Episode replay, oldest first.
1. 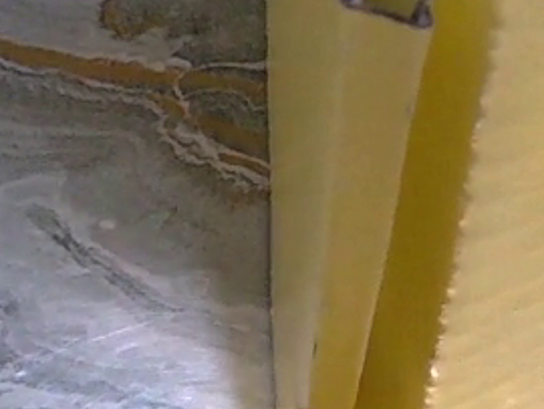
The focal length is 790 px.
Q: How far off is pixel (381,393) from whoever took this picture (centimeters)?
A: around 9.8 cm
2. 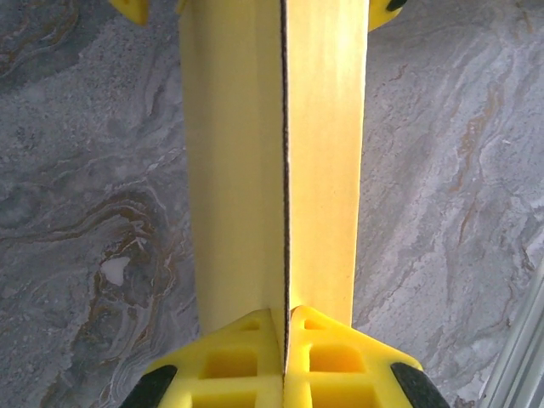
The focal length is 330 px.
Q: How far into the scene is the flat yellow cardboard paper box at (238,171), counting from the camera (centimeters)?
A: around 10.8 cm
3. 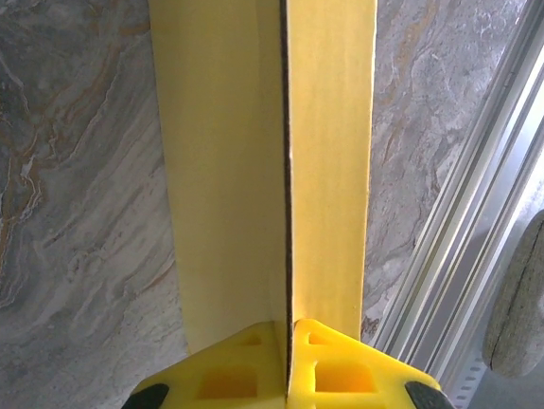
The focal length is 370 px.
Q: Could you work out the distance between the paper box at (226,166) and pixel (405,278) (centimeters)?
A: around 22.5 cm
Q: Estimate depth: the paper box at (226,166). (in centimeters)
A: around 12.0 cm
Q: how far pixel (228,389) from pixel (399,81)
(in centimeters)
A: around 23.0 cm
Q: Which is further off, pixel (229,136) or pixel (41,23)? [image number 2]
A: pixel (41,23)
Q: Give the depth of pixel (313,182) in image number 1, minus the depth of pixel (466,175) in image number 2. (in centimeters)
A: -16.0 cm
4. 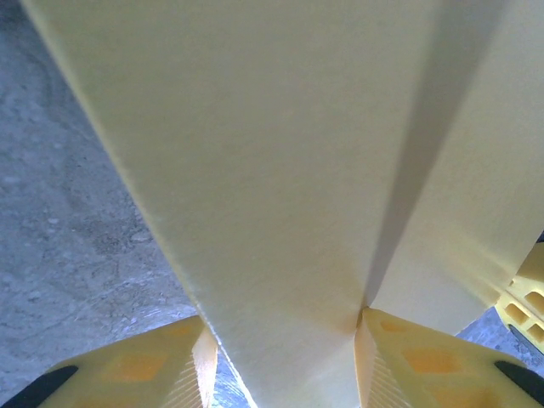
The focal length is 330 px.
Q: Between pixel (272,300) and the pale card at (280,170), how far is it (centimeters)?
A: around 3.5 cm
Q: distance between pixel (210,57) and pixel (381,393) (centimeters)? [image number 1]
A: around 4.6 cm
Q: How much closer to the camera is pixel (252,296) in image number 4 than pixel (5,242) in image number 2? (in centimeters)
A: 14.9 cm
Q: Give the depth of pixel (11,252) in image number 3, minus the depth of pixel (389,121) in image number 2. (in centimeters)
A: -4.8 cm
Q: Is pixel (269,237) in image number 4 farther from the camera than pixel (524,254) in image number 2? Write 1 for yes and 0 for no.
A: 0
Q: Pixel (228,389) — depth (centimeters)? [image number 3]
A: around 7.1 cm
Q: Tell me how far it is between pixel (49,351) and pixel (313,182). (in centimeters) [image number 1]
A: around 4.4 cm
